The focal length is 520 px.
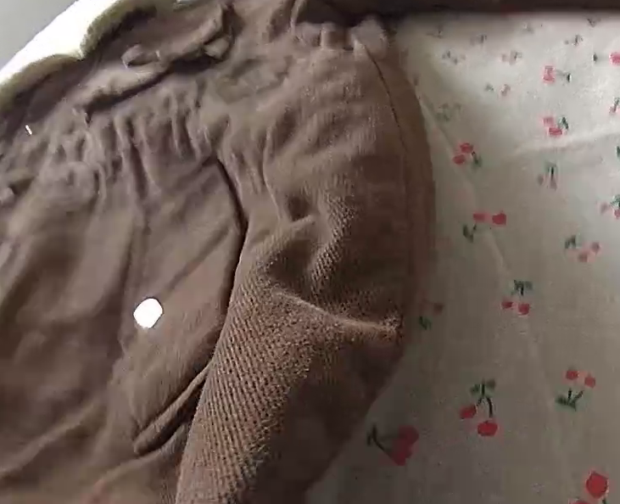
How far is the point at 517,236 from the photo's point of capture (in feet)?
0.61

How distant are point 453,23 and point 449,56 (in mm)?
37

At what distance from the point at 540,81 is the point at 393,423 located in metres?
0.19

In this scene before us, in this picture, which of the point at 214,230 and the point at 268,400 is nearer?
the point at 268,400

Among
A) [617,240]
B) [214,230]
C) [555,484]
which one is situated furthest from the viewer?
[214,230]

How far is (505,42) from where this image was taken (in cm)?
27.4

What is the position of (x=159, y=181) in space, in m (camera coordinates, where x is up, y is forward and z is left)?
(0.041, 0.281, 0.081)

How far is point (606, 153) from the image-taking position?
196 millimetres

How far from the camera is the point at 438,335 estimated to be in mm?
170

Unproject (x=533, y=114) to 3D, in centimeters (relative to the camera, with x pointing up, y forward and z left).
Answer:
(6.9, 22.6, -10.5)

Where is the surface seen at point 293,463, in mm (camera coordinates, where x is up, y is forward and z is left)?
(-38, 90, 3)

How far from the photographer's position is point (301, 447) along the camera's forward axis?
0.306ft

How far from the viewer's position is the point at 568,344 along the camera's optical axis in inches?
5.94

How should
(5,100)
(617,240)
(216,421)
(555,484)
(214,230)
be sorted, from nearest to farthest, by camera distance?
(216,421)
(555,484)
(617,240)
(214,230)
(5,100)

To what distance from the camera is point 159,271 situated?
227 mm

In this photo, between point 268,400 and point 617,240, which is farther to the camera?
point 617,240

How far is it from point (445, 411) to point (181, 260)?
0.424 feet

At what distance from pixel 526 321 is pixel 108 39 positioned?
21.25 inches

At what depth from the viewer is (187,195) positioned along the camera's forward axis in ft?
0.85

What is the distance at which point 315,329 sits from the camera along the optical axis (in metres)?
0.11

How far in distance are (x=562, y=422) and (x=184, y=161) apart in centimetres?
22.5

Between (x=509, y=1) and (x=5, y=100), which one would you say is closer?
(x=509, y=1)

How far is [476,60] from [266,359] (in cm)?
24.0
